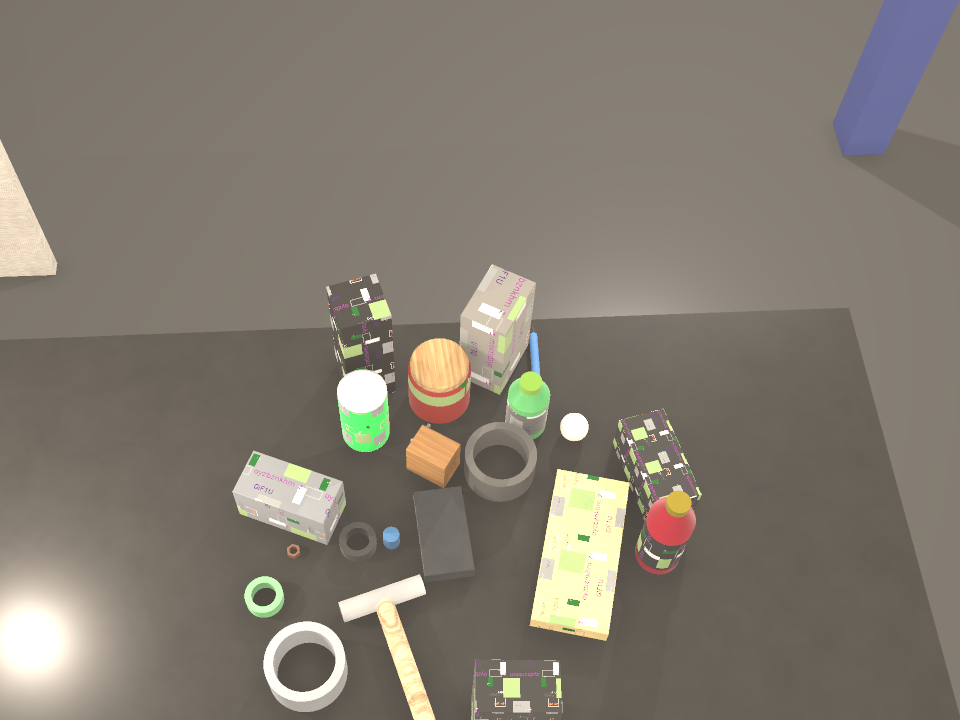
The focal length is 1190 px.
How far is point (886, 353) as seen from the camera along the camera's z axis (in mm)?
2867

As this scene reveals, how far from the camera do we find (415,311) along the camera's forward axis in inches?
113.51

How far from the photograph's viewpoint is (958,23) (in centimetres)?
346.7

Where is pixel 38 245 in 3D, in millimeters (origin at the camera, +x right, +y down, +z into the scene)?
(-1038, -269, 2794)

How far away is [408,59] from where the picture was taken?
10.881 ft

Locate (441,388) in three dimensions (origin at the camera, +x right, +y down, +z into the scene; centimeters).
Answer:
(-5.2, 3.8, 159.5)

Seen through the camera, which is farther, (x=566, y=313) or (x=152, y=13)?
(x=152, y=13)

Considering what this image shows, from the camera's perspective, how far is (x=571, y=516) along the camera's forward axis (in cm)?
158.4

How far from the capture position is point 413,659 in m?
1.49

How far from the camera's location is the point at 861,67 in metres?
3.03

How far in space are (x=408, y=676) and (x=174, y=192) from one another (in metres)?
1.91

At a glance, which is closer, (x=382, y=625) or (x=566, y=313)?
(x=382, y=625)

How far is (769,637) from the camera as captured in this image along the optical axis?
153.5 centimetres

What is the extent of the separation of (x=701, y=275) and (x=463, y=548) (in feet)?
5.22

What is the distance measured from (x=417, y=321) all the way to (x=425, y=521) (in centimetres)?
133.1

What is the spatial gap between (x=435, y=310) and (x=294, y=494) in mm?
1387

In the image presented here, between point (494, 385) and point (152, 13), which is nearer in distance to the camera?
point (494, 385)

